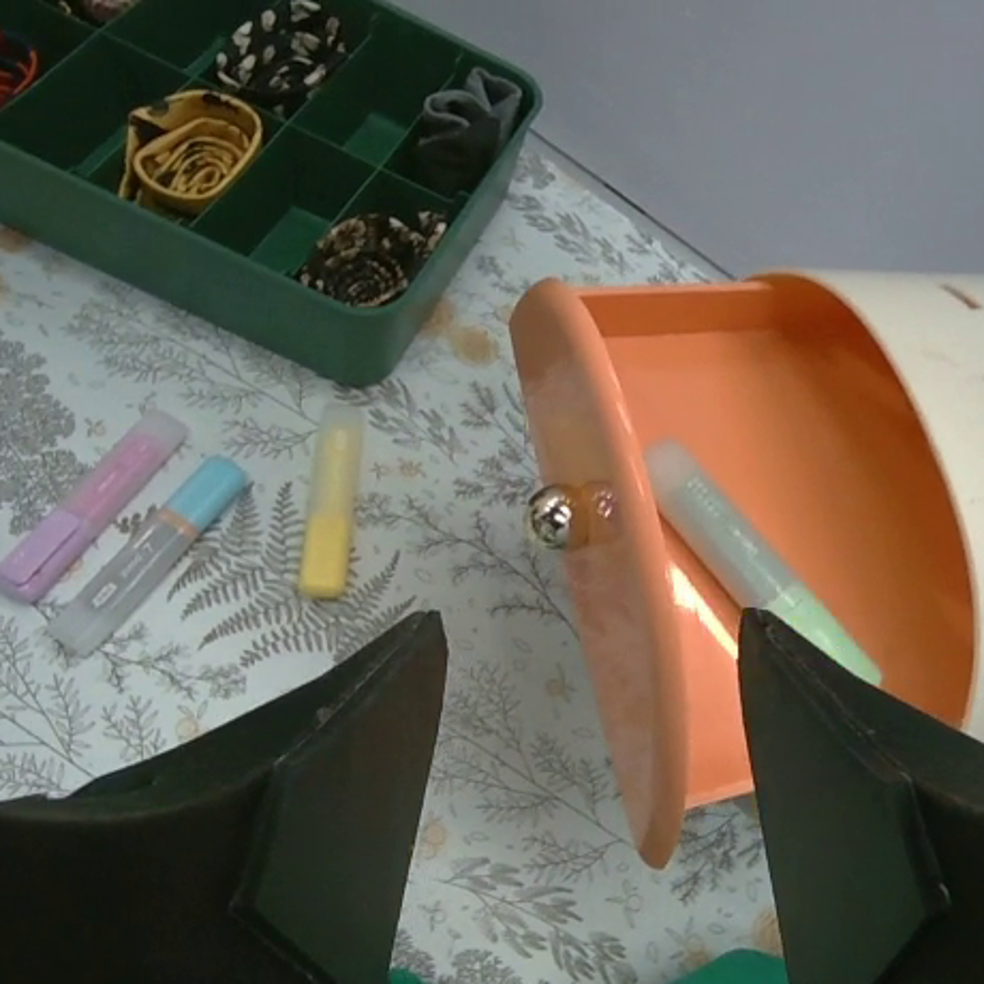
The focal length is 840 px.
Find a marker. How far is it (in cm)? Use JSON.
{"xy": [172, 529], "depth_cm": 42.2}
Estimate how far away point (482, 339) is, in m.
0.546
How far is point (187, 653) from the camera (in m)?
0.414
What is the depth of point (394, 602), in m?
0.454
